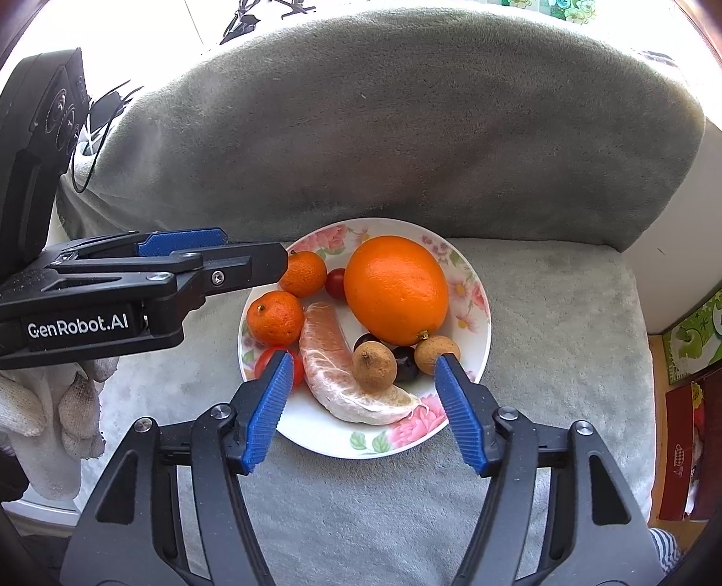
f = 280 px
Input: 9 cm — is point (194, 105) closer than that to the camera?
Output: Nope
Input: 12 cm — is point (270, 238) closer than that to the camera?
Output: Nope
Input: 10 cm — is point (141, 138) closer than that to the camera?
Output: Nope
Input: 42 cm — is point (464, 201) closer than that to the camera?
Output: Yep
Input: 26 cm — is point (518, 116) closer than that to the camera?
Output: Yep
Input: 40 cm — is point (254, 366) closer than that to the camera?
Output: Yep
